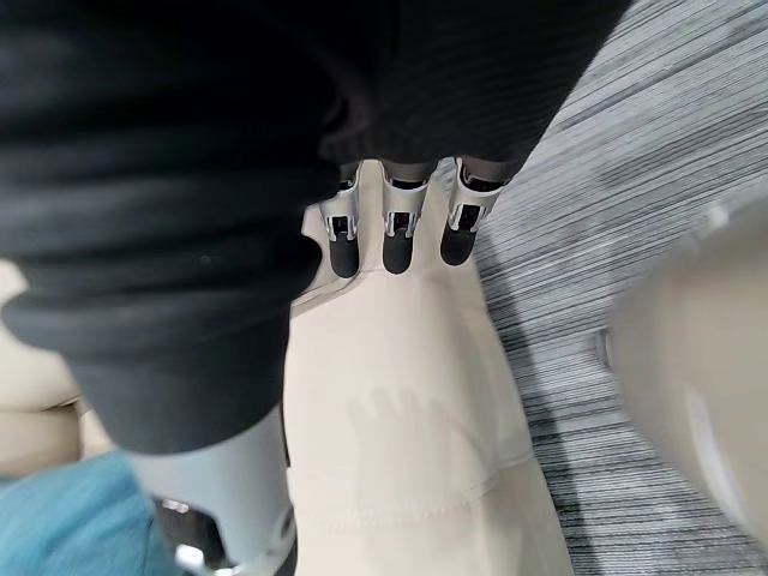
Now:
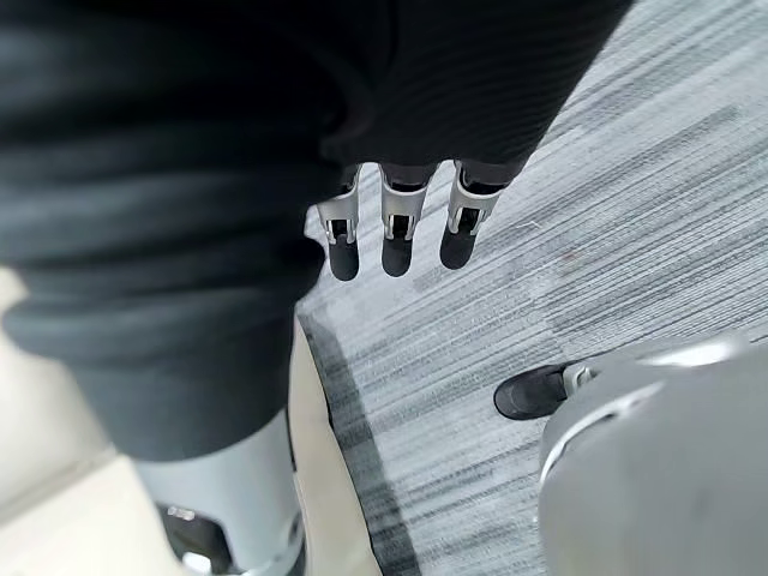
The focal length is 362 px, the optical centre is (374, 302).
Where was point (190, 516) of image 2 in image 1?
on the gripper
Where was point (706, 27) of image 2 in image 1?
out of view
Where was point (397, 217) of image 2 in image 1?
on the gripper
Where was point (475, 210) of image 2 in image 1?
on the gripper
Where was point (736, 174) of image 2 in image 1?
out of view
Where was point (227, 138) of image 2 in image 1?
on the gripper
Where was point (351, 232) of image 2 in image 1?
on the gripper
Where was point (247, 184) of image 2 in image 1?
on the gripper
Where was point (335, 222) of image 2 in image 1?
on the gripper
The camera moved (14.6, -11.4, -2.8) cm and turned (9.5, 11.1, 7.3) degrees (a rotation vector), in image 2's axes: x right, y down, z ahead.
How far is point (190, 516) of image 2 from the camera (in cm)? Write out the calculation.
In image 1: it moves with the camera, so can't triangulate
Estimated depth ≈ 6.2 cm
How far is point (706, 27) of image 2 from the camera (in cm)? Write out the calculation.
In image 1: out of view, so can't triangulate
Estimated depth ≈ 52.2 cm
